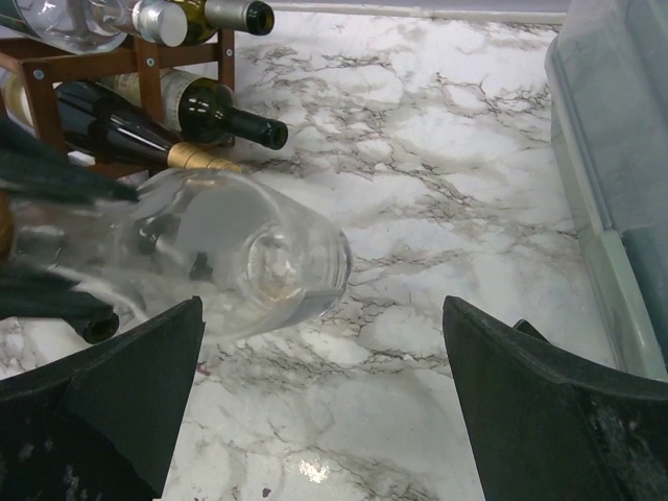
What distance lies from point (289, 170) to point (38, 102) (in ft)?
0.833

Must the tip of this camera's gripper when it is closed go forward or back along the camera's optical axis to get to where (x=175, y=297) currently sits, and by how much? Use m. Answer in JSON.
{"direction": "forward", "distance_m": 0.023}

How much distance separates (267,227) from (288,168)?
0.321m

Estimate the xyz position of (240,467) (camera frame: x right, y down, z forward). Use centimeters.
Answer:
(-9.7, 21.4, 40.6)

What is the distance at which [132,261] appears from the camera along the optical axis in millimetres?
155

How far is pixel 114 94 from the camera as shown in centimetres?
40.3

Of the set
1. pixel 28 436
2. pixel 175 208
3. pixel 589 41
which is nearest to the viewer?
pixel 28 436

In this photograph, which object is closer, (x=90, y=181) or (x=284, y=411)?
(x=90, y=181)

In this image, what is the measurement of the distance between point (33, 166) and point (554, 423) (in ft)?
0.456

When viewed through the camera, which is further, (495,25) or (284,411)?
(495,25)

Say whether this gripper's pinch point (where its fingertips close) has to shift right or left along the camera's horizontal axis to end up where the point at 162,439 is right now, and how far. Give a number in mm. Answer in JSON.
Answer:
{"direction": "left", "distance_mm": 44}

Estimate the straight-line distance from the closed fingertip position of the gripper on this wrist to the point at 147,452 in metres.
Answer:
0.070

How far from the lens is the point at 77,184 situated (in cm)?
11.6

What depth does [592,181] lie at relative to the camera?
10.51 inches

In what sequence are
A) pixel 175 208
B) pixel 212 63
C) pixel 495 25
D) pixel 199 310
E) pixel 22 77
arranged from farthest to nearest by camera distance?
1. pixel 212 63
2. pixel 495 25
3. pixel 22 77
4. pixel 175 208
5. pixel 199 310

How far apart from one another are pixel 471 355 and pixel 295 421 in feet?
1.075

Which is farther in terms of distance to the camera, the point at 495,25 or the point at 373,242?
the point at 495,25

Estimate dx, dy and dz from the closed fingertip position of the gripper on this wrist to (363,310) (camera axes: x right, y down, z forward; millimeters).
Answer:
(33, 38, 266)

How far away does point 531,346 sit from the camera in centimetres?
9.4

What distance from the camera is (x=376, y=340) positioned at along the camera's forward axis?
0.401 m

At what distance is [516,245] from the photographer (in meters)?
0.384

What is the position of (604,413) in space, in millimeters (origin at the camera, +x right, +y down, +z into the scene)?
(38, 22, 57)

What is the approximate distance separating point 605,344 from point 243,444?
1.139 feet

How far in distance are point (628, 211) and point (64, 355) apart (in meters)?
0.630

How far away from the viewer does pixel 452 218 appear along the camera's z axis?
41.4 centimetres

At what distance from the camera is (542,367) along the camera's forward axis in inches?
3.16

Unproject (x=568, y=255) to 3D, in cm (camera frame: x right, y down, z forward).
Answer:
(20.8, 0.1, 36.6)
